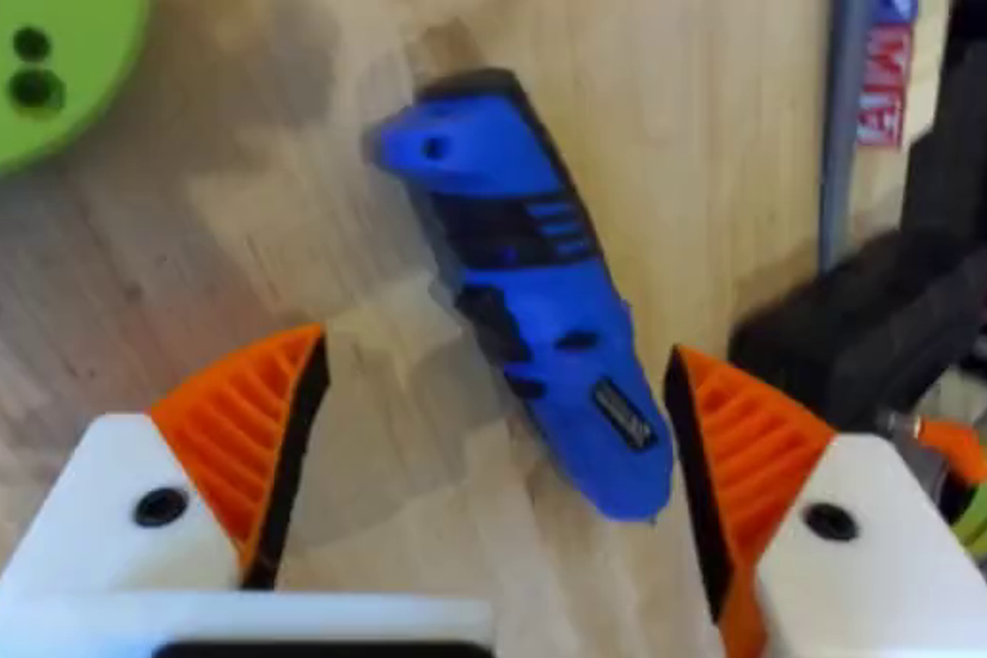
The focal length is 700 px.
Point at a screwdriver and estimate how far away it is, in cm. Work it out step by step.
Pixel: (529, 288)
Edge pixels: (478, 335), (606, 266)
Size in pixels = sqrt((606 - 478)^2 + (335 - 266)^2) = 145 px
Real size: about 4.7 cm
Distance = focal length * real size / size in pixels = 700 * 4.7 / 145 = 22.7 cm
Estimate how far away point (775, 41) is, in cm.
30.0
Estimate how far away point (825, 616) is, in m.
0.13
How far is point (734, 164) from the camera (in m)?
0.31
